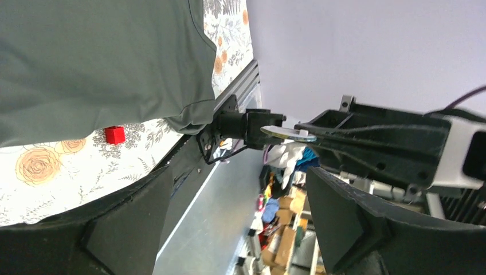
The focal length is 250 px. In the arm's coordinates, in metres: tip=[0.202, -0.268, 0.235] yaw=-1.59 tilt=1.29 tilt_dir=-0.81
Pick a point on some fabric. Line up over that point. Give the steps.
Fabric: at (106, 63)
Spot straight below the gripper: (24, 147)
Error right in the image ~ 0.089 m
Error up in the image ~ 0.093 m
Image right, in the arm's axes = (cos(yaw), sin(yaw)) = (cos(-1.59), sin(-1.59)) = (-0.019, -1.000)
Image up, in the arm's axes = (-sin(yaw), cos(yaw)) = (1.000, -0.019)
Move = error right * image right + error up * image up = 0.089 * (-0.019, -1.000) + 0.093 * (1.000, -0.019) = (0.091, -0.091) m
Target = tip + move = (0.202, -0.268) + (0.091, -0.091) = (0.293, -0.359) m
Distance to move = sqrt(0.091**2 + (-0.091)**2) = 0.129 m
Lined up already (within 0.02 m)? 0.129 >= 0.02, so no
